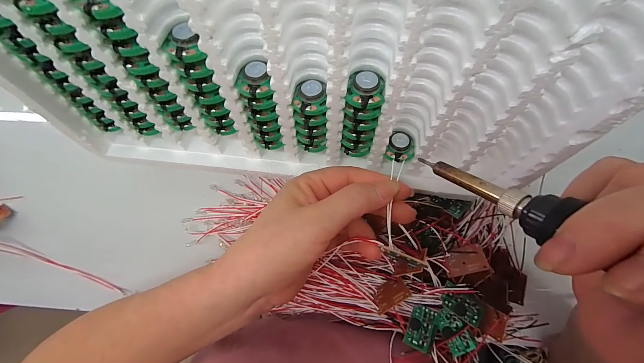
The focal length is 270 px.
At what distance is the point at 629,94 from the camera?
11.9cm

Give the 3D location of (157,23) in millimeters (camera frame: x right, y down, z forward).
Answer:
(-83, -80, 138)

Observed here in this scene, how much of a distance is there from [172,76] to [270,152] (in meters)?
0.091

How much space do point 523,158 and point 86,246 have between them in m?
0.528

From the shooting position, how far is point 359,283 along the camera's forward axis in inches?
8.60

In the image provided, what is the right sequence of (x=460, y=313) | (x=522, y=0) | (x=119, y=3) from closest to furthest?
(x=522, y=0), (x=119, y=3), (x=460, y=313)

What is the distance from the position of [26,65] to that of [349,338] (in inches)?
11.34

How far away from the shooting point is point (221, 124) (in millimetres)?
193

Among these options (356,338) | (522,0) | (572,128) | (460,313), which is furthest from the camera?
(356,338)

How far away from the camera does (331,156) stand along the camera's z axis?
21.5 cm

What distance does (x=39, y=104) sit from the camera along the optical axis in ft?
0.599

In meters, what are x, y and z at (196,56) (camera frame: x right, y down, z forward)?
(-0.067, -0.066, 0.145)

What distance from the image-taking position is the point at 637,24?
11.6 cm

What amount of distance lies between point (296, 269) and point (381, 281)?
0.275 feet

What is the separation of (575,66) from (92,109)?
0.303 meters

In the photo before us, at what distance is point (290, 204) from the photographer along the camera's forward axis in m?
0.181

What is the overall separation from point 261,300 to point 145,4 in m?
0.173

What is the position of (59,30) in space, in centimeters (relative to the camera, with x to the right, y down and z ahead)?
(-13.4, -7.7, 13.9)

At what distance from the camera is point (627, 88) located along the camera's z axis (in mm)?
120

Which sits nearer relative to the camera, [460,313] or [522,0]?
[522,0]

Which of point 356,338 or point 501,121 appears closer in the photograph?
point 501,121

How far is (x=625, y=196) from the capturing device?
3.40 inches

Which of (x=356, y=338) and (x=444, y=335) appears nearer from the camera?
(x=444, y=335)
